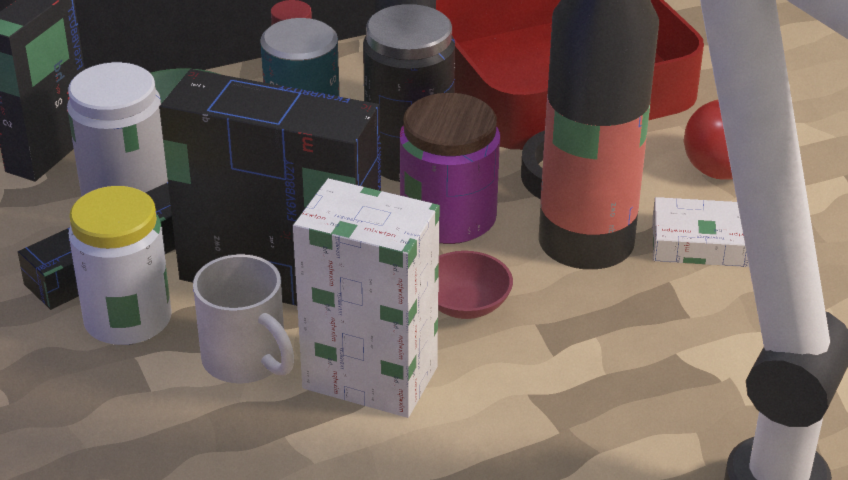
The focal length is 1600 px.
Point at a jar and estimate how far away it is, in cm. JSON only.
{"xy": [119, 265], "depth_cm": 128.9}
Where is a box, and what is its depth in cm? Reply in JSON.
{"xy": [367, 295], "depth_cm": 121.8}
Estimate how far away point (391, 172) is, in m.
1.522
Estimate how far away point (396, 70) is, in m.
1.449
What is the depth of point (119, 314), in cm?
132.0
